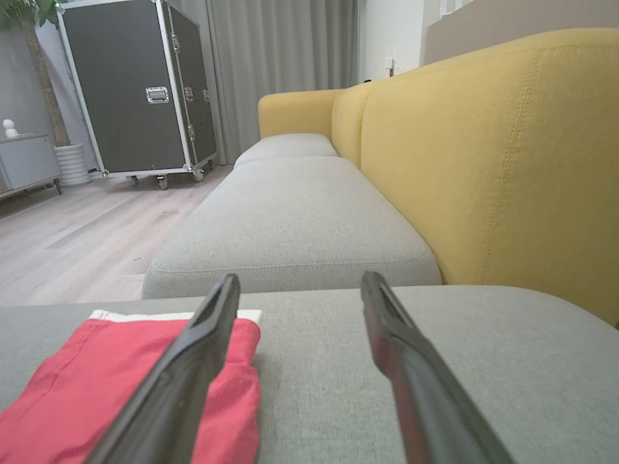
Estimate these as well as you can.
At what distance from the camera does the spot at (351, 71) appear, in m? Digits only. 3.321
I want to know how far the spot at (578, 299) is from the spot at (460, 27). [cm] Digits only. 111.8
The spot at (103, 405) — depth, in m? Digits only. 0.190
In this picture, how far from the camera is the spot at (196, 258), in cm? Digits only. 57.8
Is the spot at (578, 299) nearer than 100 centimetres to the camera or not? yes
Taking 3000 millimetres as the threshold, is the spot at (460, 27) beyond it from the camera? no
